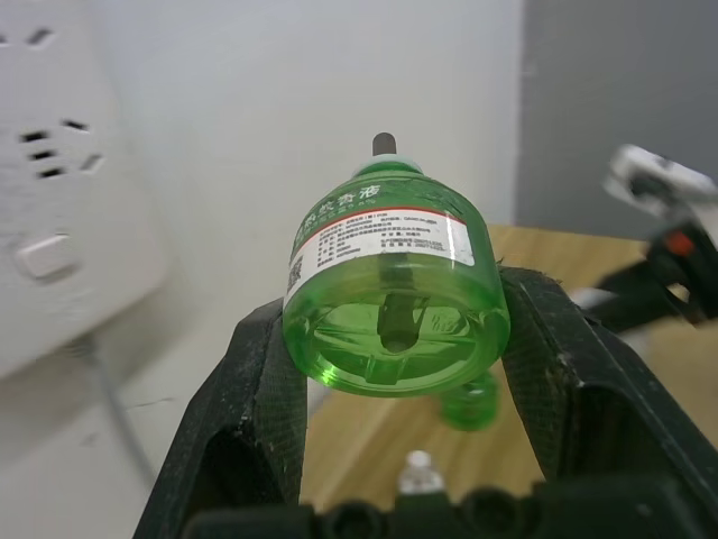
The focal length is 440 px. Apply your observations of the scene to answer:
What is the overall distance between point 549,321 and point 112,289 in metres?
0.165

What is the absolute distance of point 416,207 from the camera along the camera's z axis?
0.275ft

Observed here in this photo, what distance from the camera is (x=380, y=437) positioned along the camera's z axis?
311 mm

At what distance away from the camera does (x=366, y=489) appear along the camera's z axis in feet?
0.908

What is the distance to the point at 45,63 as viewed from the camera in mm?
139

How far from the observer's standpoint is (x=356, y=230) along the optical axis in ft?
0.265

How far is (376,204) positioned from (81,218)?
0.420ft

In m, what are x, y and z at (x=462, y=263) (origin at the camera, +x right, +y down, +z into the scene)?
(0.018, -0.001, 0.078)

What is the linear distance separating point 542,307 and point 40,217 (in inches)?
6.26

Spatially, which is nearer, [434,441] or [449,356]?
[449,356]

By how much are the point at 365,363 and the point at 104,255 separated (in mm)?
128

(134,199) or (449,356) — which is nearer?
(449,356)

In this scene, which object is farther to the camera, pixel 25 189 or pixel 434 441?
pixel 434 441

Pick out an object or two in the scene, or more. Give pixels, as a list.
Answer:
- clear green liquid bottle (392, 297)

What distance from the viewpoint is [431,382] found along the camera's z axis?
3.77 inches

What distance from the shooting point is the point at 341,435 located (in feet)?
1.031

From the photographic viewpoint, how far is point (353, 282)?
7.6 centimetres

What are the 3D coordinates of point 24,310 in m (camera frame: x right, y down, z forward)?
(-0.116, 0.014, 0.148)
